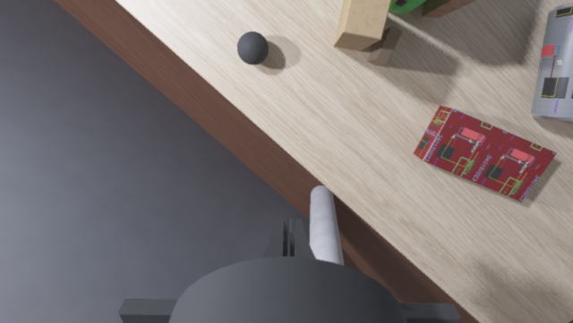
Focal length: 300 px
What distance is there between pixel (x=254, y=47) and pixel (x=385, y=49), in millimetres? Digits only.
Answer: 150
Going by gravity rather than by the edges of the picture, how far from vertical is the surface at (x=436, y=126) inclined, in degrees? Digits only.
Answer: 1
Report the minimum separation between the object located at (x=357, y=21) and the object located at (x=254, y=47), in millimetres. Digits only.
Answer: 81
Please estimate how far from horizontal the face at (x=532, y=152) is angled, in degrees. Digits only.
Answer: 0
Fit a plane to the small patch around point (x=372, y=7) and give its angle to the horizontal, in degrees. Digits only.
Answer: 0
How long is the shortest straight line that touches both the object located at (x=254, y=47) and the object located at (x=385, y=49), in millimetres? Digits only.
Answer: 126
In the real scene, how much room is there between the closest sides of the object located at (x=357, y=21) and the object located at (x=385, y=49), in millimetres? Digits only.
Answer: 14
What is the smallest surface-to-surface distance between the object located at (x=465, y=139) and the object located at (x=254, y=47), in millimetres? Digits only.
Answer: 232
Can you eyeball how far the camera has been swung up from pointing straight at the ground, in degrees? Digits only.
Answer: 17
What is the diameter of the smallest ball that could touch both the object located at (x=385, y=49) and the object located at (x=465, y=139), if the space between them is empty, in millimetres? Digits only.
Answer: 99
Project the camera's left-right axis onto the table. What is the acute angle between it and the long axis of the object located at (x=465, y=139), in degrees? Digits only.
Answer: 22
